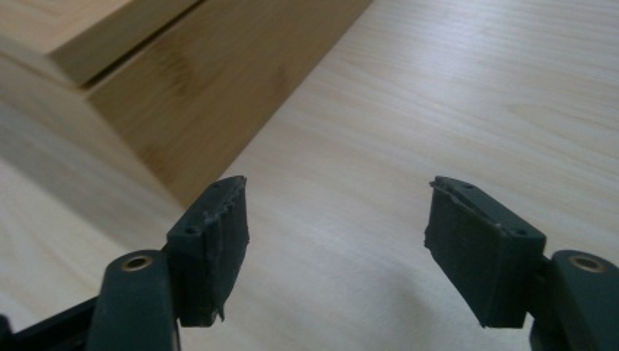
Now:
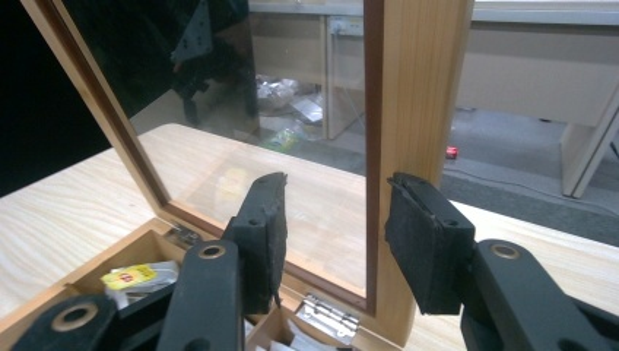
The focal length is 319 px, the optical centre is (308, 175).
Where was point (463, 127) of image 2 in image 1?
out of view
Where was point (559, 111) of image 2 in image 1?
out of view
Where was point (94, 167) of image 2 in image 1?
out of view
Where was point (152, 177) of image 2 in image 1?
out of view
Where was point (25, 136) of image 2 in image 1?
out of view
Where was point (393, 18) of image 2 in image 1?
out of view
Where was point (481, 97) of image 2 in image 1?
out of view
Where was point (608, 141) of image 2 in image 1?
out of view
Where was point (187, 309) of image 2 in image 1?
on the gripper
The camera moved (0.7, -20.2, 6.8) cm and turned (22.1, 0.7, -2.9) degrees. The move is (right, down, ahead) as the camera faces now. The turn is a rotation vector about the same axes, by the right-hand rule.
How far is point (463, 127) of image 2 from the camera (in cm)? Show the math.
In image 1: out of view, so can't triangulate
Depth ≈ 184.8 cm
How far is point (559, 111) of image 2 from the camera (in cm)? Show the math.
In image 1: out of view, so can't triangulate
Depth ≈ 126.2 cm
